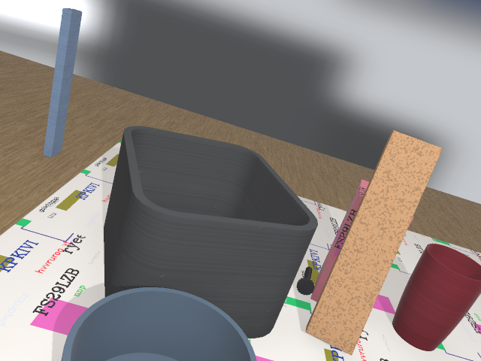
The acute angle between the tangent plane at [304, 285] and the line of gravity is 0 deg.
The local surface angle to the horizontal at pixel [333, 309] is 70 deg.
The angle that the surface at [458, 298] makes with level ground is 89 deg.
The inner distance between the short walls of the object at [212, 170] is 0.176 meters.
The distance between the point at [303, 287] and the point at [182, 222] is 0.212 meters.
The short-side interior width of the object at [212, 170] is 0.144 meters.
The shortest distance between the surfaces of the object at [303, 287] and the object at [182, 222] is 0.043 meters.
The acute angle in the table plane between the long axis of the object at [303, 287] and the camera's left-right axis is 74 deg.
